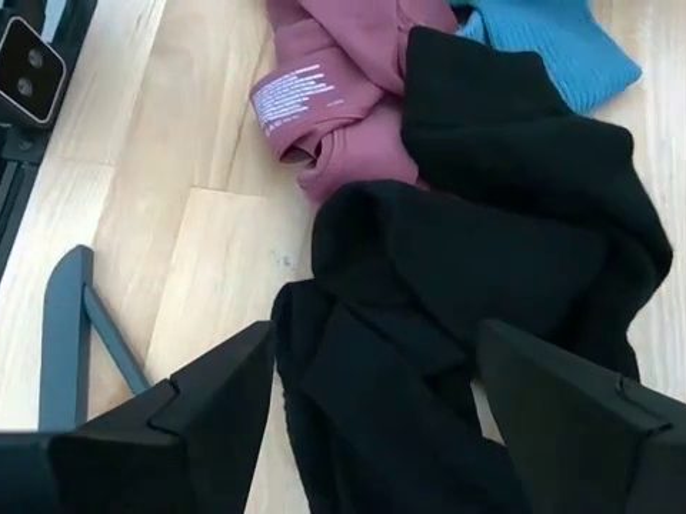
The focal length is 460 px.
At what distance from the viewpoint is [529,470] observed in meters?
0.085

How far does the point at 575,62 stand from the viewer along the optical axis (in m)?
0.262

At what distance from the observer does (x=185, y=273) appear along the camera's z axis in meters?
0.251

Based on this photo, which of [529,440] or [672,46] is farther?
[672,46]

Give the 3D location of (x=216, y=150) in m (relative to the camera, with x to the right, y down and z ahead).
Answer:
(-0.074, -0.062, 0.268)

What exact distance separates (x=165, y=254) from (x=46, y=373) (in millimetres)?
83

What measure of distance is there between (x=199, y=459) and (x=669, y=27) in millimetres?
365

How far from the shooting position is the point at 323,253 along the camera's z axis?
0.666 feet

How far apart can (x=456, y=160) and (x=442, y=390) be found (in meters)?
0.106

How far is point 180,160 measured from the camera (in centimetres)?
26.6

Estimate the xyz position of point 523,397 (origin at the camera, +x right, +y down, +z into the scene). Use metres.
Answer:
(0.033, 0.026, 0.086)

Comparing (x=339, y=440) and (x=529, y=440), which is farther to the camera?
(x=339, y=440)

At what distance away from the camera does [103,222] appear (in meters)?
0.257

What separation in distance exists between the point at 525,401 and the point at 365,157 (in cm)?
15.3

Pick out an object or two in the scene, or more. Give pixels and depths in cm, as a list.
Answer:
- white label (299, 93): 24.0 cm
- black cloth (499, 257): 19.7 cm
- maroon-pink cloth (335, 87): 24.0 cm

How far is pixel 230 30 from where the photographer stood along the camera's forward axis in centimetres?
28.8

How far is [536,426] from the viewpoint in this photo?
8.2 centimetres

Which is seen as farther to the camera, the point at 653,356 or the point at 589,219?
the point at 653,356
